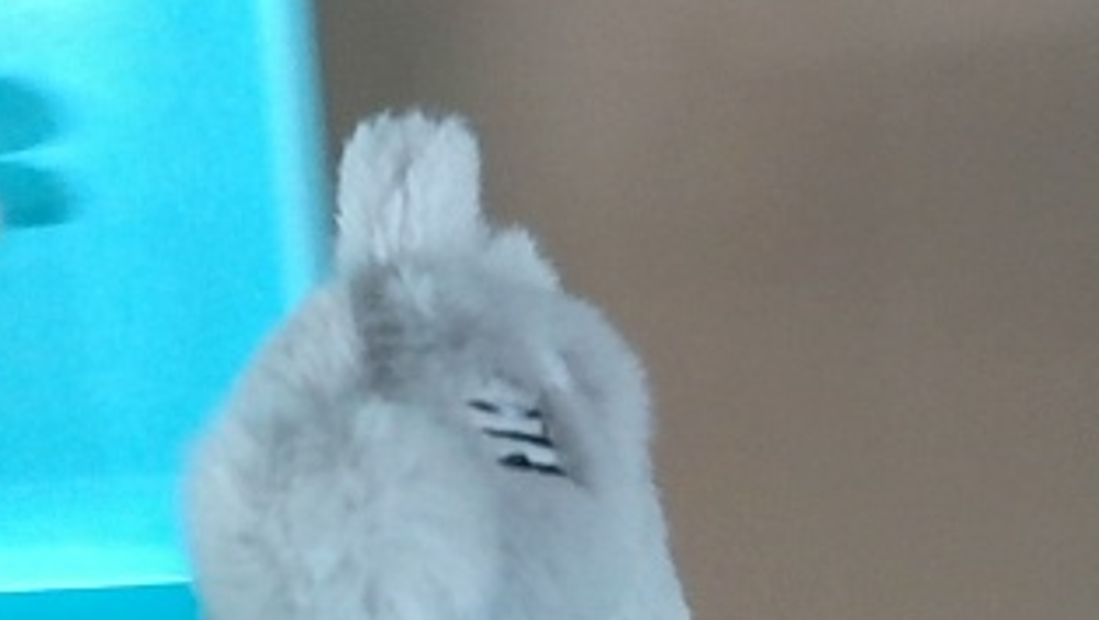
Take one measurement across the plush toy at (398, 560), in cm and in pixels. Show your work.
Actual size ~ 4.6 cm
Edges: (201, 597), (659, 511)
Size in pixels = sqrt((659 - 201)**2 + (597 - 511)**2) = 466 px
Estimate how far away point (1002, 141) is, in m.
0.428
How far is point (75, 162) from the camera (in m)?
0.426
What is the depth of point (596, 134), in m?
0.425
